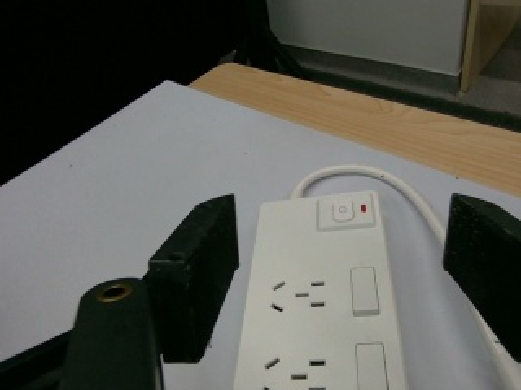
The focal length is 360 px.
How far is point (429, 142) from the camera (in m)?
0.34
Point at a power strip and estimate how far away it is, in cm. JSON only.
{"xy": [321, 342], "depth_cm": 18.2}
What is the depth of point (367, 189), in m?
0.28
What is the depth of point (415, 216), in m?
0.26
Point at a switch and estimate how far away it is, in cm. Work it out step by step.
Position in the image: (365, 291)
Edges: (363, 267), (366, 315)
Apparent size = sqrt((366 - 363)**2 + (315 - 267)**2) = 48 px
Physical size ~ 2.8 cm
Distance = focal length * physical size / apparent size = 360 * 2.8 / 48 = 21.0 cm
